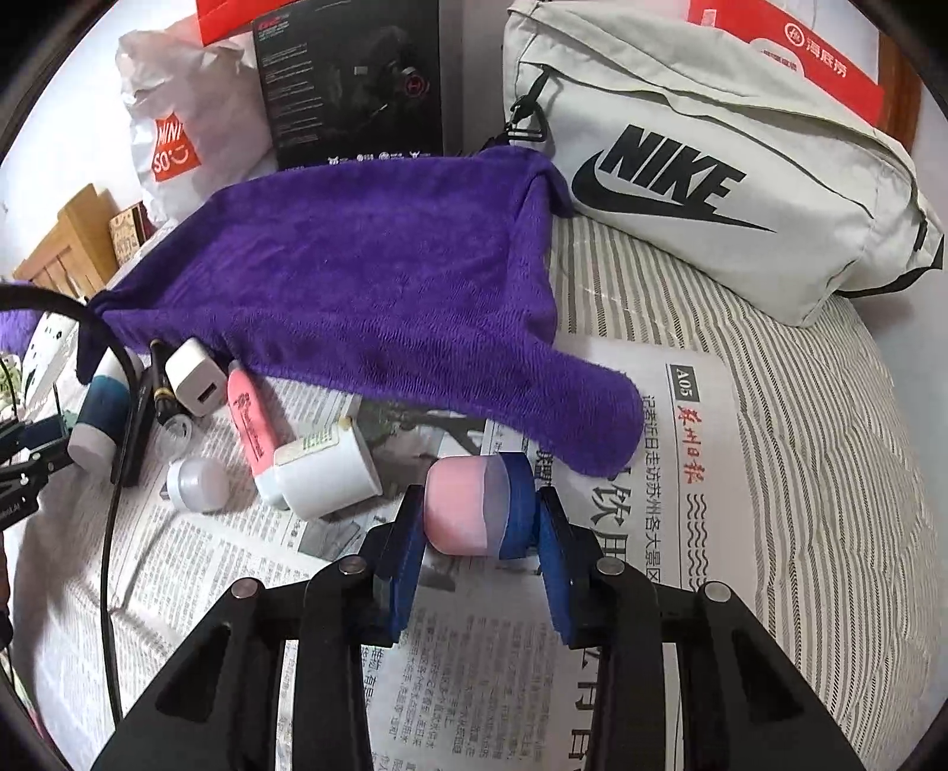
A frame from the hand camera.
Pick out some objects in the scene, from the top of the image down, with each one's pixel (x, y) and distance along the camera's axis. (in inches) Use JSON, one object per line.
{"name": "purple towel", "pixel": [424, 282], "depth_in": 7.6}
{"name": "white power adapter", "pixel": [197, 382], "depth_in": 5.4}
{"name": "pink marker", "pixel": [259, 443], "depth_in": 5.1}

